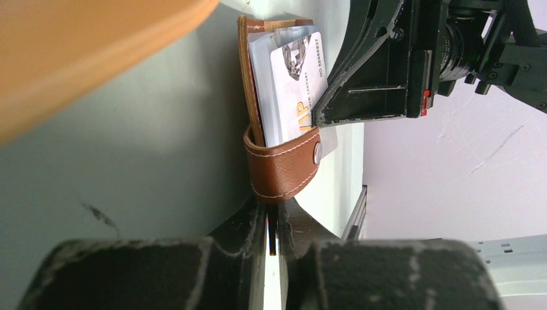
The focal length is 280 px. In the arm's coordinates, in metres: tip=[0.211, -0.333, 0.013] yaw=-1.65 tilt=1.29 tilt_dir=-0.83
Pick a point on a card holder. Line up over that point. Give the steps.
Card holder: pixel (284, 165)
Spot straight below the gripper: (256, 187)
Offset right in the image ≈ -0.031 m, after correcting for the viewing angle (in raw pixels, the point is right of the landing spot)
Offset up in the image ≈ 0.018 m
Image right, in the arm's axes = (cos(yaw), sin(yaw)) = (cos(-1.65), sin(-1.65)) = (-0.079, -0.997)
Image up, in the arm's axes = (-sin(yaw), cos(yaw)) = (0.997, -0.079)
Move = offset right × image right + offset up × image up = -0.031 × (-0.079, -0.997) + 0.018 × (0.997, -0.079) = (0.020, 0.029) m
Target = tip + move = (0.211, -0.333) + (0.020, 0.029) = (0.231, -0.304) m
Length of the move = √(0.020² + 0.029²) = 0.035 m
Already lined up (within 0.02 m)? 0.035 ≥ 0.02, so no
